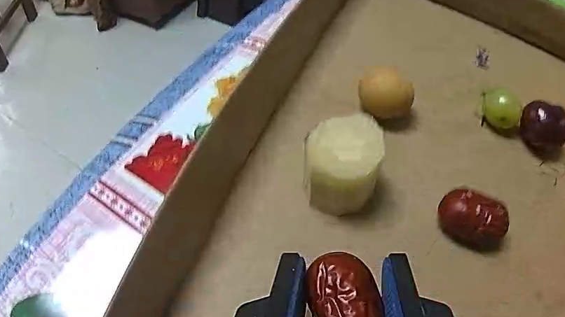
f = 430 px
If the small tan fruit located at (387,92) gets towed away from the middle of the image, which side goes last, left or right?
left
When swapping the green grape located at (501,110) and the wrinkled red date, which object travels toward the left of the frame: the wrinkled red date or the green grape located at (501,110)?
the green grape
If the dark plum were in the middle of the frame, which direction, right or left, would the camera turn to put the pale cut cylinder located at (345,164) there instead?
left
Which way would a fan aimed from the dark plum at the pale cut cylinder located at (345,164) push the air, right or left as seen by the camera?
left
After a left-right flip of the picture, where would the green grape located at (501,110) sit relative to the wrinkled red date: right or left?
left
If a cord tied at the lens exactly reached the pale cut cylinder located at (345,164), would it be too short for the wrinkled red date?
no
